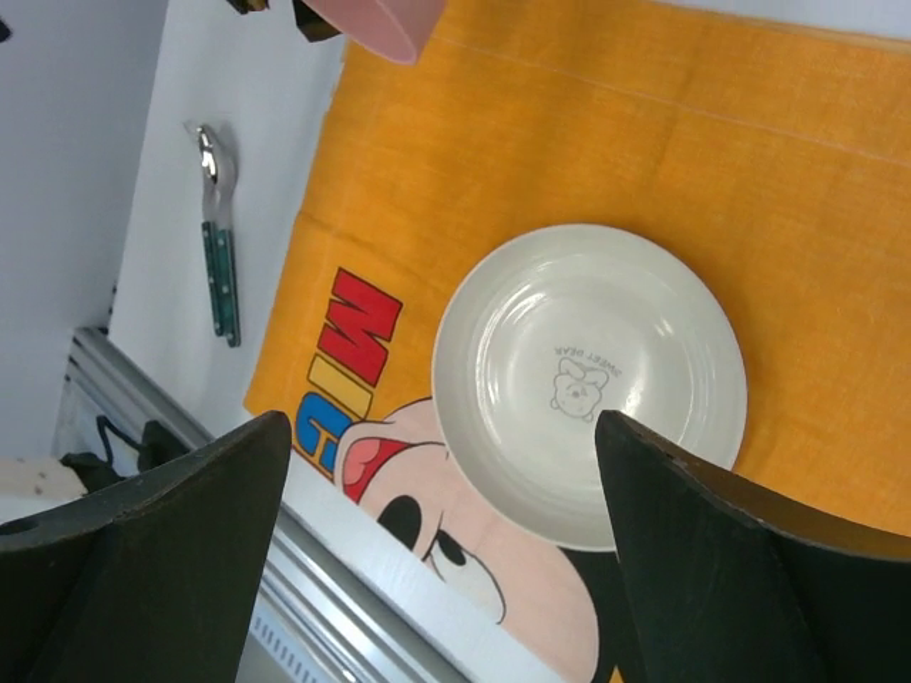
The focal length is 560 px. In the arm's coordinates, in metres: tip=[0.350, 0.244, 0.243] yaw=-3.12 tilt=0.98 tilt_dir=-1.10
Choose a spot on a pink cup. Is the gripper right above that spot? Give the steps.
Pink cup: pixel (403, 32)
Where the gripper would land: (641, 371)
Offset right in the image ≈ -0.059 m
Offset up in the image ≈ 0.146 m
Image right, in the arm's axes = (cos(yaw), sin(yaw)) = (cos(-3.12), sin(-3.12)) = (-1.000, -0.022)
Image up, in the arm's axes = (-sin(yaw), cos(yaw)) = (0.022, -1.000)
Move = offset right × image right + offset up × image up = -0.059 × (-1.000, -0.022) + 0.146 × (0.022, -1.000) = (0.062, -0.145) m
New position = tip + move = (0.350, 0.244) + (0.062, -0.145) = (0.412, 0.099) m
Length of the move = √(0.062² + (-0.145)²) = 0.158 m
Lined up (within 0.02 m)? 0.158 ≥ 0.02, so no
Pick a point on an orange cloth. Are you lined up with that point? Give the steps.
Orange cloth: pixel (742, 143)
Where the gripper would land: (641, 371)
Offset right in the image ≈ 0.054 m
Offset up in the image ≈ 0.127 m
Image right, in the arm's axes = (cos(yaw), sin(yaw)) = (cos(-3.12), sin(-3.12)) = (-1.000, -0.022)
Image up, in the arm's axes = (-sin(yaw), cos(yaw)) = (0.022, -1.000)
Move = offset right × image right + offset up × image up = 0.054 × (-1.000, -0.022) + 0.127 × (0.022, -1.000) = (-0.051, -0.128) m
New position = tip + move = (0.350, 0.244) + (-0.051, -0.128) = (0.299, 0.116) m
Length of the move = √((-0.051)² + (-0.128)²) = 0.138 m
Lined up (within 0.02 m)? 0.138 ≥ 0.02, so no
